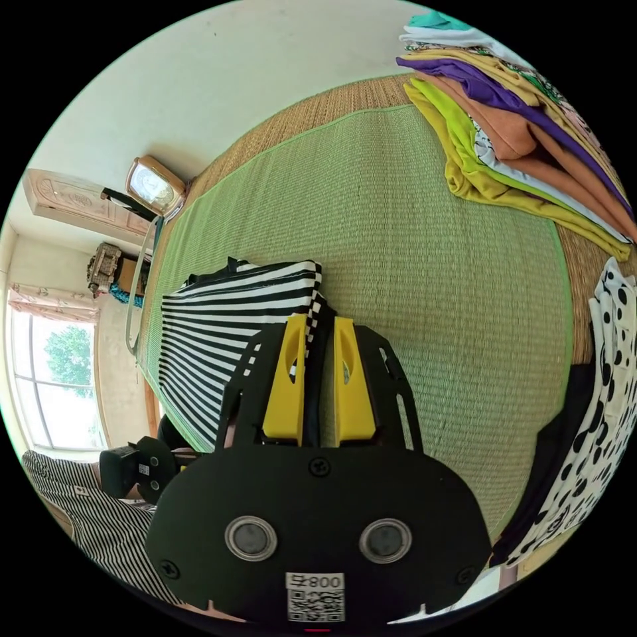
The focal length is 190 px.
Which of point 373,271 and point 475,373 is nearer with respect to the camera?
point 475,373

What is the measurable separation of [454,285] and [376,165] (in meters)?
0.189

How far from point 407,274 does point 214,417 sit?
369 mm

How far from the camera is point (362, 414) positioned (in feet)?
0.215

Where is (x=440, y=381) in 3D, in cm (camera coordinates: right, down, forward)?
(10.5, 4.9, 13.9)

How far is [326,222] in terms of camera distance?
21.6cm

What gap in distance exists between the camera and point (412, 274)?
162mm

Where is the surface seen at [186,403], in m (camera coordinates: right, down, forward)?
(-0.314, 0.183, 0.344)

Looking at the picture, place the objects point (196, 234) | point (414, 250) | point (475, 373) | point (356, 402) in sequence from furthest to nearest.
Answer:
point (196, 234)
point (414, 250)
point (475, 373)
point (356, 402)

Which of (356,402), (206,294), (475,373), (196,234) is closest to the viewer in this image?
(356,402)

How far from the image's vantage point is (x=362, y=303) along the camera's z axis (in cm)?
18.2

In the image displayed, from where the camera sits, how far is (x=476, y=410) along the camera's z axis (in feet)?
0.389

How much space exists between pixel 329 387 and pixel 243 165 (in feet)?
1.884

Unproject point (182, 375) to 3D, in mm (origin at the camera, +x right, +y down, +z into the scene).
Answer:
(-336, 123, 367)

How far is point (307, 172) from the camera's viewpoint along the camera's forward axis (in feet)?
0.813

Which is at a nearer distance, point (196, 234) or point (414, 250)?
point (414, 250)

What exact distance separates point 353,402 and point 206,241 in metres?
0.509

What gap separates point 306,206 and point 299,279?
12.8 cm

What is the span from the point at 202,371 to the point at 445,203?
1.493ft

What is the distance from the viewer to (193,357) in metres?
0.339

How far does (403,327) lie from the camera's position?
0.162m

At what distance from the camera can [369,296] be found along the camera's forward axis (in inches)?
7.08
